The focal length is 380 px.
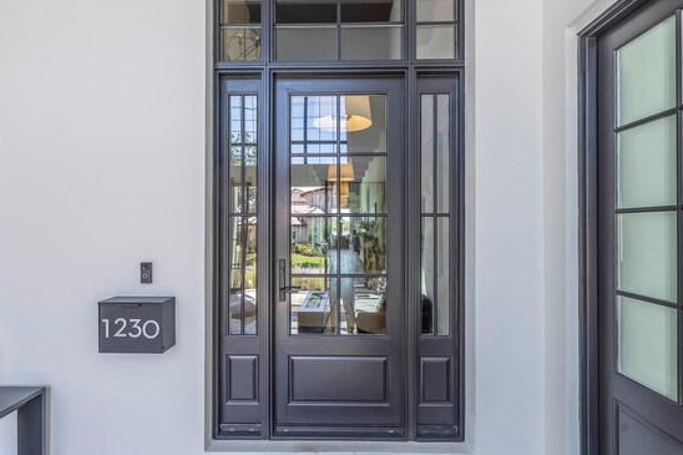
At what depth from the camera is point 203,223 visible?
203 cm

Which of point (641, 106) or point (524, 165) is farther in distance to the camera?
point (524, 165)

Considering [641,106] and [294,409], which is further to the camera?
[294,409]

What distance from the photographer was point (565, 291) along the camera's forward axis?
1.85 meters

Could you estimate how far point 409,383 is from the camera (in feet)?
6.86

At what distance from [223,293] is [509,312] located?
1.56 m

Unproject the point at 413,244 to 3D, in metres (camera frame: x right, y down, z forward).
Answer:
(0.39, 0.10, 2.10)

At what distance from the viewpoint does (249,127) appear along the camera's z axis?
7.07 feet

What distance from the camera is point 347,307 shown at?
2.15 metres

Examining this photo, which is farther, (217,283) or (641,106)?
(217,283)

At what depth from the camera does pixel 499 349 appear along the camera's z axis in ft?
6.68

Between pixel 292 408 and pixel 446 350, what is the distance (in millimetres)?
926

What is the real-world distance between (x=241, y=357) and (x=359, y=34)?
194 centimetres

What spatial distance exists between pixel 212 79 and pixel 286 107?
16.9 inches

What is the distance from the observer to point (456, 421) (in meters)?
2.12

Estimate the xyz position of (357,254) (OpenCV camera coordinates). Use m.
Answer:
(0.09, 0.16, 2.15)

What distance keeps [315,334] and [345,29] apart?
174cm

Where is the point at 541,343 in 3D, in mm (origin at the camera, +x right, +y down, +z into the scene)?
(1059, 616, 2038)

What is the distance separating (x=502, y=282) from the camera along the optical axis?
6.70ft

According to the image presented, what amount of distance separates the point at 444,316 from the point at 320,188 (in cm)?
100

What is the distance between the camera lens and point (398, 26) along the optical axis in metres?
2.16
